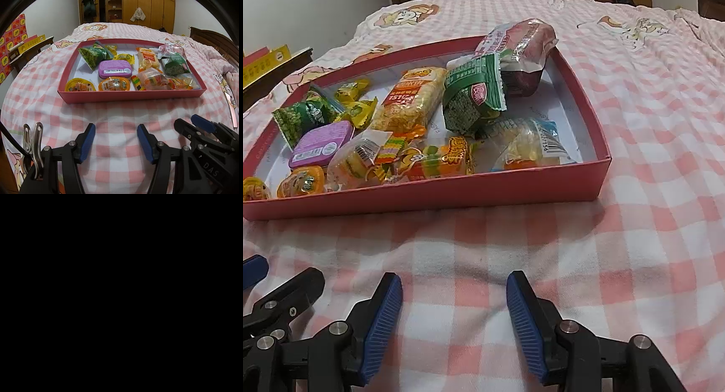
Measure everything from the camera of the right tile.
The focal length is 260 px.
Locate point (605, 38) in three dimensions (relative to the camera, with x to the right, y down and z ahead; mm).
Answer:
(215, -270, 347)

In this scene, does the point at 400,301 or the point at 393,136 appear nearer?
the point at 400,301

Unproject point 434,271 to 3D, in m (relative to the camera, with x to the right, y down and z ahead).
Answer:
(-0.023, 0.035, 0.115)

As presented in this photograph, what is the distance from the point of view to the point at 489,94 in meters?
0.131

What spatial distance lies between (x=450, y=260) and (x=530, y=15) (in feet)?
2.643

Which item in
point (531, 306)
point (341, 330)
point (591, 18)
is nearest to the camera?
point (341, 330)

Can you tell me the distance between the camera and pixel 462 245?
124 millimetres

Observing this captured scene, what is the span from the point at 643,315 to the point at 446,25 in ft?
2.415

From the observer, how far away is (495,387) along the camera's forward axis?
0.082 metres

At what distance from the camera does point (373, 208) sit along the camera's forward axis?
13.5 cm

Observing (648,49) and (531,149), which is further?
(648,49)

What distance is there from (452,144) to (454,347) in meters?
0.104

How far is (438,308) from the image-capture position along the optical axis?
10.4cm

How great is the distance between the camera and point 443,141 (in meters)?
0.164

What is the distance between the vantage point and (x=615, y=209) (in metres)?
0.124

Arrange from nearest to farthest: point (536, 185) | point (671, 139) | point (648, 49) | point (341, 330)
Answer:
point (341, 330)
point (536, 185)
point (671, 139)
point (648, 49)

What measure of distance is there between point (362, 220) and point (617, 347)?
144mm

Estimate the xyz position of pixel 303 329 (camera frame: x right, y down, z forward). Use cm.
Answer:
(-9.4, 7.1, 9.8)

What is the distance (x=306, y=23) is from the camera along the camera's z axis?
1.296 meters

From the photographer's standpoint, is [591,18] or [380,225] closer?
[380,225]

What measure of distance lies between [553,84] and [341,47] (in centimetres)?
72.2

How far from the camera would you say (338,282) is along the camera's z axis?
0.117 metres

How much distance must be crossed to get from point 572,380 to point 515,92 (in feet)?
0.567
